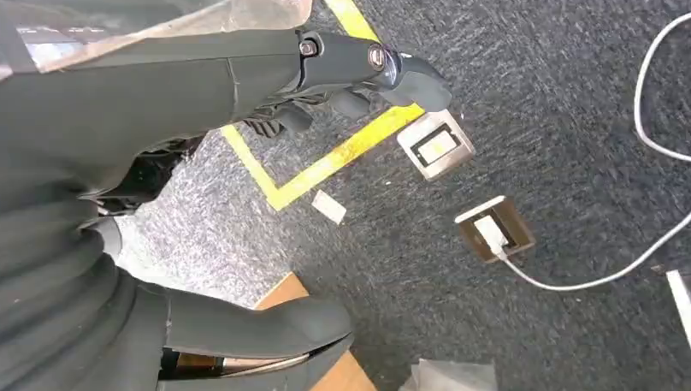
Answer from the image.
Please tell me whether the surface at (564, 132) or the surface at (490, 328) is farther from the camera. the surface at (490, 328)
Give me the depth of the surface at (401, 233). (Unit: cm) approx. 82.1 centimetres
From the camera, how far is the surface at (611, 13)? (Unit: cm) approx. 51.2 centimetres
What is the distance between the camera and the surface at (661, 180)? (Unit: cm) approx. 56.0 centimetres
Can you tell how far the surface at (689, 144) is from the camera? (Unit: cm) approx. 52.8 centimetres
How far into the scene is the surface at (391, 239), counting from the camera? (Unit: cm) approx. 84.2 centimetres
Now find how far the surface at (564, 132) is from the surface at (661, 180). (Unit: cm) approx. 16.0 centimetres
